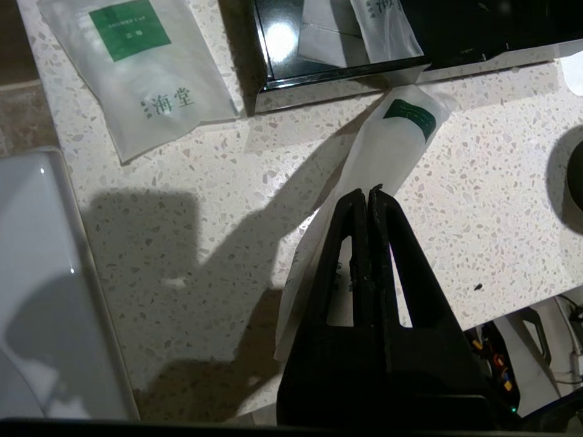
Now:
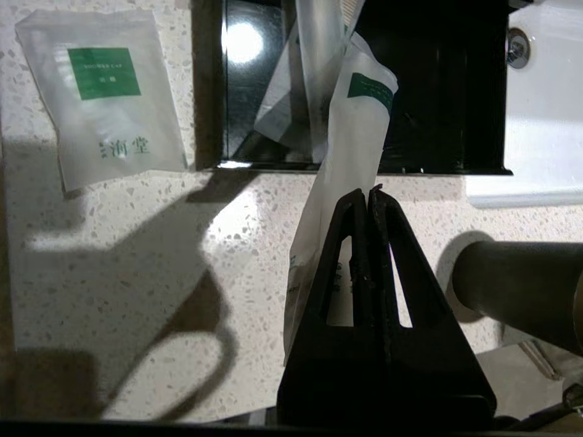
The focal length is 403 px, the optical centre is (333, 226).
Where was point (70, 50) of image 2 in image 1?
[92, 13]
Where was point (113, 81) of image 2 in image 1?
[140, 35]
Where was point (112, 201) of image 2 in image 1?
[171, 166]
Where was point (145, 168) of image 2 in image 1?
[194, 123]
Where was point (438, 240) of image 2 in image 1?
[541, 143]
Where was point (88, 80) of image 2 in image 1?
[116, 41]
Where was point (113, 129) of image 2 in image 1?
[151, 84]
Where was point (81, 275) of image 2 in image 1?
[159, 249]
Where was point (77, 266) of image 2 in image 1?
[153, 240]
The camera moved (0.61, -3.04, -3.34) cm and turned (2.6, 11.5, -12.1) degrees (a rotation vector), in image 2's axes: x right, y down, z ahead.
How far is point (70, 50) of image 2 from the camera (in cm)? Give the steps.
Same point in image 1: (92, 13)
Lens distortion: small
With the camera's turn undone = (92, 13) rotated by (-2.6, -11.5, 12.1) degrees = (33, -52)
Shift in y = -52 - 50 = -102 px
Pixels from centre = -52 - 226 = -278 px
Depth = (focal length * move down - pixels from centre * move ahead) / shift = (403 * (-3.04) - (-278) * (-3.34)) / (-102) = (-1225.12 - 928.52) / (-102) = -2153.64 / (-102) = 21.1 cm
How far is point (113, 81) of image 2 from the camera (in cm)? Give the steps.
Same point in image 1: (140, 35)
Lens distortion: small
With the camera's turn undone = (140, 35) rotated by (-2.6, -11.5, 12.1) degrees = (85, -12)
Shift in y = -12 - 81 = -93 px
Pixels from centre = -12 - 226 = -238 px
Depth = (focal length * move down - pixels from centre * move ahead) / shift = (403 * (-3.04) - (-238) * (-3.34)) / (-93) = (-1225.12 - 794.92) / (-93) = -2020.04 / (-93) = 21.7 cm
